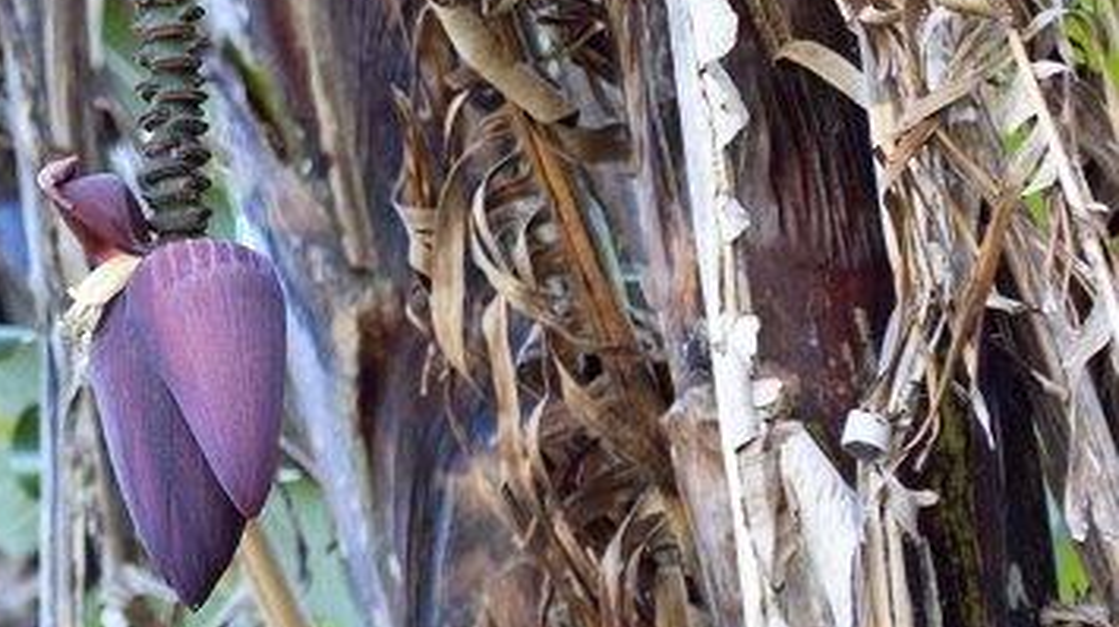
Q: Planning a pinch grasp on the purple banana blossom at pixel (181, 379): how wide is it? Answer in a sentence.
A: The width across the purple banana blossom at pixel (181, 379) works out to 0.10 m.
Q: I need the length of the purple banana blossom at pixel (181, 379). Answer in a sentence.
A: The maximum extent of the purple banana blossom at pixel (181, 379) is roughly 0.22 m.
Q: What's the camera's distance to the purple banana blossom at pixel (181, 379)? Answer in a sentence.
A: The purple banana blossom at pixel (181, 379) has a depth from the camera of 2.36 m.
